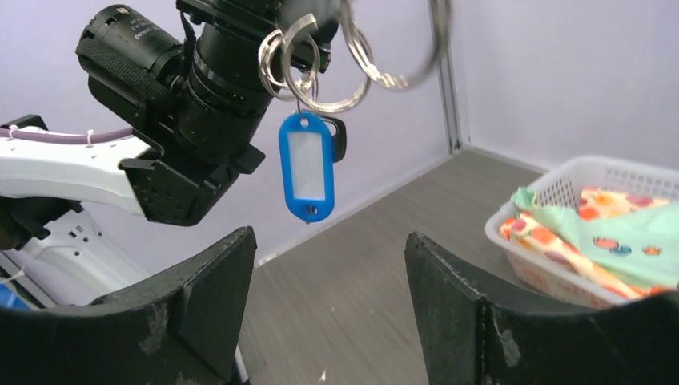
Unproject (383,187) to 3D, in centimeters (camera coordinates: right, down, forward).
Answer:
(12.5, -2.4, 88.8)

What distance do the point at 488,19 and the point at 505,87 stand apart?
0.147 metres

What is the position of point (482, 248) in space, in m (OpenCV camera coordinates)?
(0.262, 0.092, 0.616)

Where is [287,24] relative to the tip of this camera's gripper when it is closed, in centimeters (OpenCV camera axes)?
(-2.1, -10.2, 1.9)

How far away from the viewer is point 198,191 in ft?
0.878

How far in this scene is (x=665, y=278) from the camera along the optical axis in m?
0.371

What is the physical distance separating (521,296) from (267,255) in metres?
0.755

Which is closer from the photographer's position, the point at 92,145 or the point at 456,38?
the point at 92,145

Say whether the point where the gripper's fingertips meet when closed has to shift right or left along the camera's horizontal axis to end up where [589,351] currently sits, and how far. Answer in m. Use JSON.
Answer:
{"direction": "right", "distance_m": 0.039}

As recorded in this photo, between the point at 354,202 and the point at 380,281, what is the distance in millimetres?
284

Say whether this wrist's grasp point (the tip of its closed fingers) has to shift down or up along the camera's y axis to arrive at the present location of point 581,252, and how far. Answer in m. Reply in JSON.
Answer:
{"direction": "down", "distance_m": 0.047}

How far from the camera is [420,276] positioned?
0.124 metres

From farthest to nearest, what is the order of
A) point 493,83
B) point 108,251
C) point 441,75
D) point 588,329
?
1. point 441,75
2. point 493,83
3. point 108,251
4. point 588,329

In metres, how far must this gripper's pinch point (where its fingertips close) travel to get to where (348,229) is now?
0.636

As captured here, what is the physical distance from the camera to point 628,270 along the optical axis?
0.388 meters

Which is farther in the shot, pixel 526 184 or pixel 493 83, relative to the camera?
pixel 493 83

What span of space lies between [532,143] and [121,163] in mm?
796

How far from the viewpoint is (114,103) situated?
24.7cm

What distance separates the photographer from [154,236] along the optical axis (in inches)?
28.93

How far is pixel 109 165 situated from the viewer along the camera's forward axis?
288 millimetres

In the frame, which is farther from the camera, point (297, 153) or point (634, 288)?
point (634, 288)

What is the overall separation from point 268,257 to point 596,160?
0.655m

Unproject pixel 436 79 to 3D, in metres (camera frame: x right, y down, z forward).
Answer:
(0.265, -0.305, 0.900)

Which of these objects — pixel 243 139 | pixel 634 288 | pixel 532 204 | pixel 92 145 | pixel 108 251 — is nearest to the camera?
pixel 243 139

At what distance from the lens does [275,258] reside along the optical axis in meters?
0.773

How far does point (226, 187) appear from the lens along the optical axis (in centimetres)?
29.0

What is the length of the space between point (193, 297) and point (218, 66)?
163 millimetres
